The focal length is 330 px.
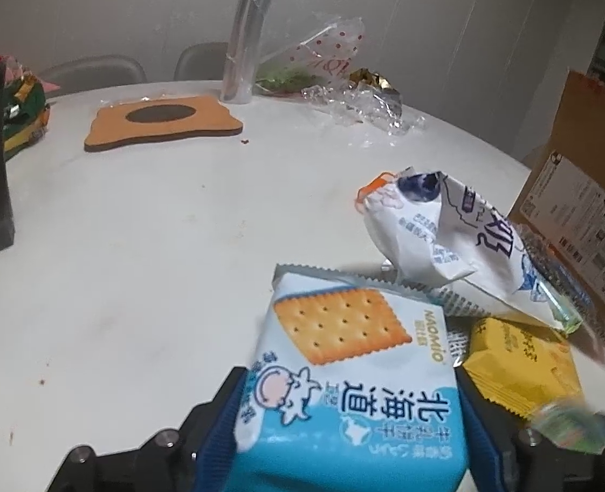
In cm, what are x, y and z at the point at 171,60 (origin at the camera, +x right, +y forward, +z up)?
(-44.4, 89.7, 61.0)

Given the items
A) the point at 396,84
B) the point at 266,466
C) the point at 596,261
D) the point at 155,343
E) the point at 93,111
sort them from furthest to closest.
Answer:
the point at 396,84 > the point at 93,111 > the point at 596,261 > the point at 155,343 > the point at 266,466

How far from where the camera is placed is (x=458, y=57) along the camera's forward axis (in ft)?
4.111

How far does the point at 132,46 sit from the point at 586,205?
45.76 inches

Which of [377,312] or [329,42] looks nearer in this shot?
[377,312]

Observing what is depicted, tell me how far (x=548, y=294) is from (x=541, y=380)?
8.0cm

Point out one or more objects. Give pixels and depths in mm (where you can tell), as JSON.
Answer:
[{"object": "clear tube", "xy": [254, 17]}, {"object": "crumpled white-and-blue bag", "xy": [459, 244], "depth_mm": 152}, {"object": "orange mat", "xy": [162, 122], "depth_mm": 346}, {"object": "yellow cracker packet", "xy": [523, 362], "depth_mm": 116}, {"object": "white table", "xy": [108, 271], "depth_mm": 163}, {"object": "blue cracker packet", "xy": [351, 405], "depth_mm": 82}]

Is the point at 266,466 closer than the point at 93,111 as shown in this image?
Yes

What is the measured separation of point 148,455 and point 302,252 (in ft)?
0.497

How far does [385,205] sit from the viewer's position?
0.150m

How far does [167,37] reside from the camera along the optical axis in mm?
842

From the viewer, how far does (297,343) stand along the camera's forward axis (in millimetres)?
98

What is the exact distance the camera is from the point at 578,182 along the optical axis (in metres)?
0.206

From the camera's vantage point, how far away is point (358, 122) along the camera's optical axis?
50.7cm

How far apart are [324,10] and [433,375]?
1.251 metres

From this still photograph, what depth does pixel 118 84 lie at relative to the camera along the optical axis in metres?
0.690

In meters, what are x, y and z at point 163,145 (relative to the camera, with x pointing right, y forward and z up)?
(-0.144, 0.308, 0.104)

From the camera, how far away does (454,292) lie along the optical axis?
0.479ft
